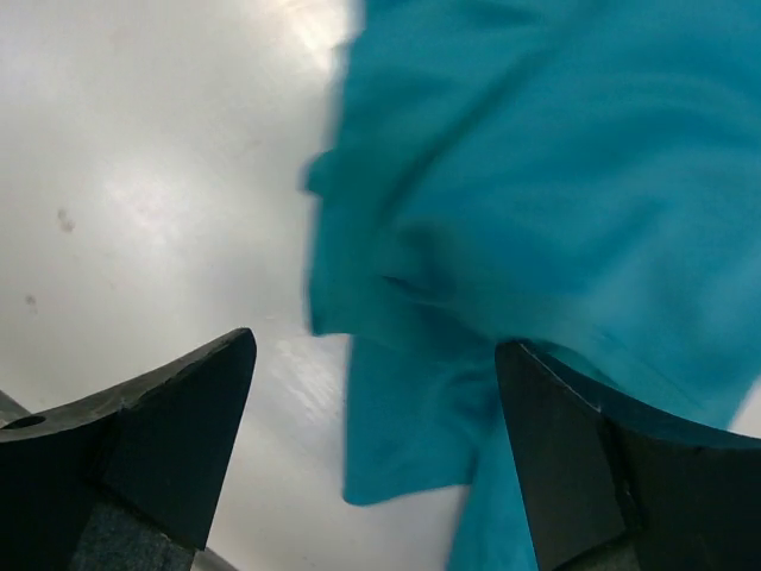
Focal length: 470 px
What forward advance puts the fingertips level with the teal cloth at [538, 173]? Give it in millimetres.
64
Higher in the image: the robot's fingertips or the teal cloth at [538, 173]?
the teal cloth at [538, 173]
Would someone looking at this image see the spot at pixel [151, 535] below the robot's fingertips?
yes
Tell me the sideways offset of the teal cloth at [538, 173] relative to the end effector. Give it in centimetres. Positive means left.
-6.1
